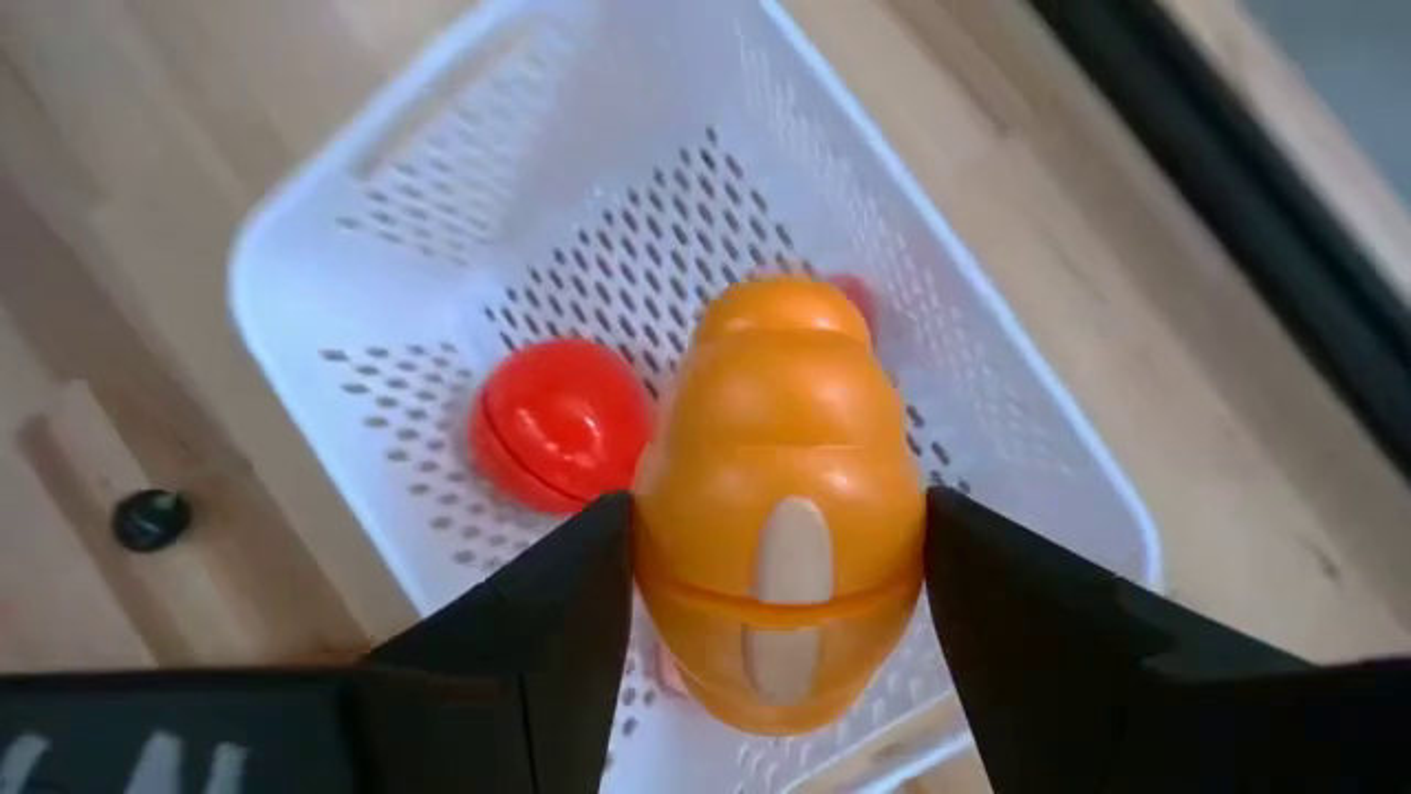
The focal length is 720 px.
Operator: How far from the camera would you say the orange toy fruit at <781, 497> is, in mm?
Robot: About 91 mm from the camera.
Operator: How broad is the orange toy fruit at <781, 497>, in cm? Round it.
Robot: Something like 4 cm.
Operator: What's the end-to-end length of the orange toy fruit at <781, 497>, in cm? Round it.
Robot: Estimated 7 cm.
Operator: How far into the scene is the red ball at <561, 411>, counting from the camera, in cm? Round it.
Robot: 19 cm from the camera.
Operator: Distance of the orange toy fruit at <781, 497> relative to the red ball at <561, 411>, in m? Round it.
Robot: Around 0.12 m, point to point.
